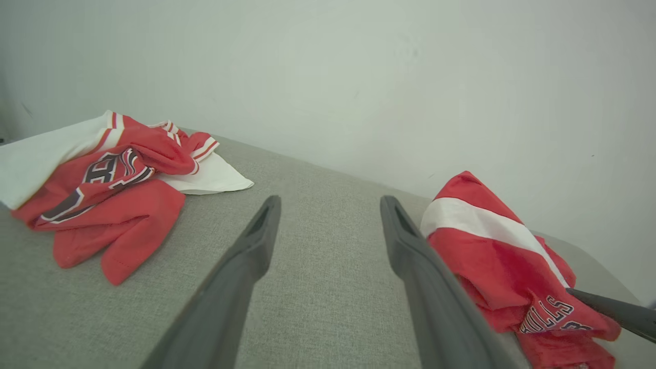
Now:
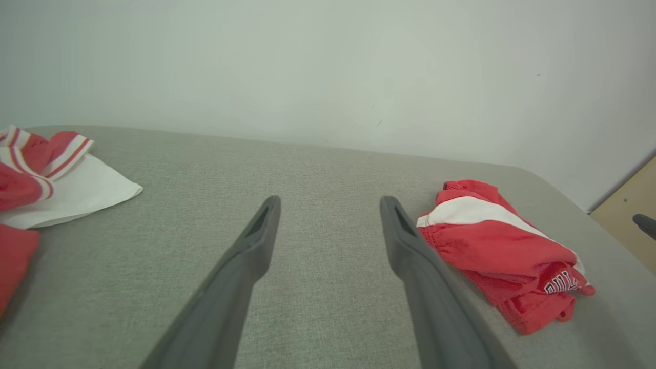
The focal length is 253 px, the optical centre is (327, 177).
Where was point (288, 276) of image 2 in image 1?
[358, 275]
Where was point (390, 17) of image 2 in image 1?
[461, 85]
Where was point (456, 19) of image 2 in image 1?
[523, 94]
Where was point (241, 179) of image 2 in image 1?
[322, 194]
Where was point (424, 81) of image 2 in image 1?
[485, 144]
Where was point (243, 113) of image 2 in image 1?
[319, 146]
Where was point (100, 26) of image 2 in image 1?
[233, 63]
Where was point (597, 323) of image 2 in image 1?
out of view
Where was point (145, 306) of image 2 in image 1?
hidden
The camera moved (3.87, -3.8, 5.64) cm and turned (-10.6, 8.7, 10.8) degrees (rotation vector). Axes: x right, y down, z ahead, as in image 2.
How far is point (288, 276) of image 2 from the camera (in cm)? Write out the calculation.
Match in image 1: (358, 275)
Lens distortion: small
With the camera's turn undone = (358, 275) rotated by (10.6, -8.7, -10.8) degrees = (331, 220)
Parallax in y = 220 - 276 = -56 px
Pixels from centre = 220 - 177 = 43 px
Depth = (focal length * move down - pixels from centre * move ahead) / parallax = (253 * (-3.8) - 43 * 5.64) / (-56) = (-961.4 - 242.52) / (-56) = -1203.92 / (-56) = 21.5 cm
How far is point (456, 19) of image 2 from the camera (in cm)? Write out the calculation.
Match in image 1: (523, 94)
Lens distortion: small
With the camera's turn undone = (523, 94) rotated by (10.6, -8.7, -10.8) degrees = (460, 17)
Parallax in x = 460 - 456 = 4 px, too small to triangulate
Depth by eye ~ 48.9 cm
